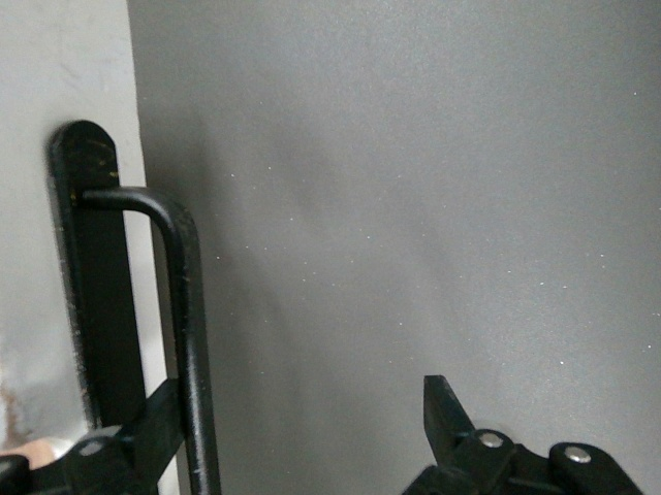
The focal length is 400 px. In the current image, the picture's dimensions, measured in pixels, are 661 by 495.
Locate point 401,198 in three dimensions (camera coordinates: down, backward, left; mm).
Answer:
(-36, -268, -45)

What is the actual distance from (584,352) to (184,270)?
10.85 inches

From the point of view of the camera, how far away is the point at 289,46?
0.837 feet

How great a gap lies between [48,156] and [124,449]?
0.315 ft

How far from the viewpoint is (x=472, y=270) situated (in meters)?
0.273

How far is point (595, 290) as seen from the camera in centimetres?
26.7

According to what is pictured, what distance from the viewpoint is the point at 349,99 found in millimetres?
258

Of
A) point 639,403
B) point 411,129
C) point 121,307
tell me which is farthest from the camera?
point 639,403

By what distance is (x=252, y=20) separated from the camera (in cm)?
25.4

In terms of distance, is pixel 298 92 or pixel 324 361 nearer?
pixel 298 92

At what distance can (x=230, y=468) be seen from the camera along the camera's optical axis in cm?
33.1

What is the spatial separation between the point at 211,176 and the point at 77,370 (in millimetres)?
167

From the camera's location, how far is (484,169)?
259 millimetres

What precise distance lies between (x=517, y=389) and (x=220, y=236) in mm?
242

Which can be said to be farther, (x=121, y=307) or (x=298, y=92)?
(x=298, y=92)

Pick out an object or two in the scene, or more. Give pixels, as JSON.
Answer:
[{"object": "black wire handle", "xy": [186, 309]}]

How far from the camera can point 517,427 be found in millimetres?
294

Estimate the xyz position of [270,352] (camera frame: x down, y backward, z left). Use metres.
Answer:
(0.076, -0.304, 0.048)
